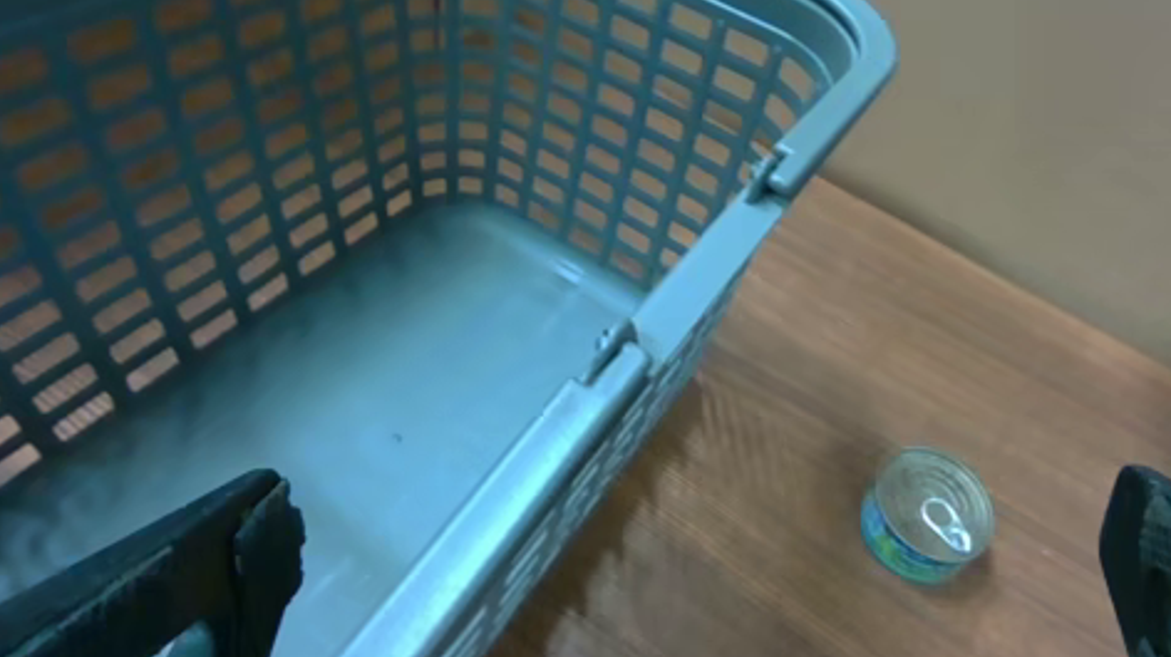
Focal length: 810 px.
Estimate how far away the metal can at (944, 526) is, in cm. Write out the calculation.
Physical size ≈ 7.5 cm
Endpoints: (871, 486), (986, 549)
Size in pixels = √((986 - 871)² + (549 - 486)²) = 131 px
Distance = focal length · physical size / size in pixels = 810 · 7.5 / 131 = 46.4 cm
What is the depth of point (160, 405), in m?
0.429
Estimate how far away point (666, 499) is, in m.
0.491
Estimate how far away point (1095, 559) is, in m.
0.522
